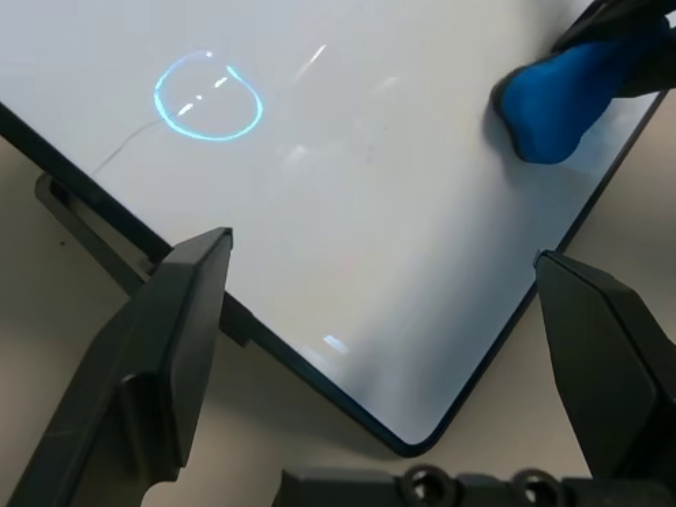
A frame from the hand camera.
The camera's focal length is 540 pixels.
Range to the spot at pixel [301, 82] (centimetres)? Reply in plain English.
Estimated at 17cm.
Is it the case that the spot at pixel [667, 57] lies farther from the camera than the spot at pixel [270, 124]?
Yes.
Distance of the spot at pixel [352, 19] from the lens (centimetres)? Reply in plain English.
Close to 18cm.
